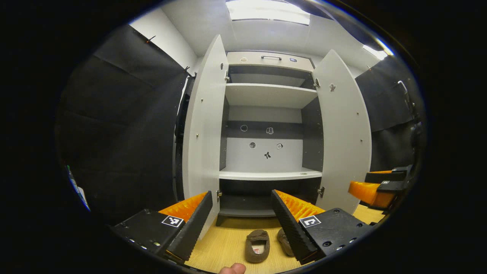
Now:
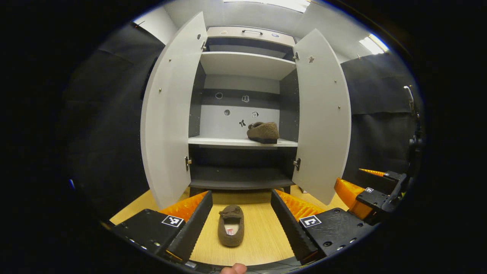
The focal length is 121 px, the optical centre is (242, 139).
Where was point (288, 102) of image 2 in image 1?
[311, 131]
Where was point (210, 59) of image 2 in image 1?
[234, 91]
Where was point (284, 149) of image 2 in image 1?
[309, 180]
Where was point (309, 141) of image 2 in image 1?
[333, 170]
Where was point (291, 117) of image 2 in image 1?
[315, 147]
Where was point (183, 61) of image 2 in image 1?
[213, 98]
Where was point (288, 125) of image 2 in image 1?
[312, 155]
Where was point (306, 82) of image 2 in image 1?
[329, 113]
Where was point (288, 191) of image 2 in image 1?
hidden
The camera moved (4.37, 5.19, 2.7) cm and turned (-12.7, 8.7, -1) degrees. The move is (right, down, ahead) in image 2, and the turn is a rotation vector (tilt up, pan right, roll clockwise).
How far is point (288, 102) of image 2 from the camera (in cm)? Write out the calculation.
Same point in image 1: (311, 131)
Lens distortion: too large to triangulate
Depth ~ 60.9 cm
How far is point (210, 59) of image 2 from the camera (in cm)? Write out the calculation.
Same point in image 1: (234, 91)
Lens distortion: too large to triangulate
Depth ~ 47.6 cm
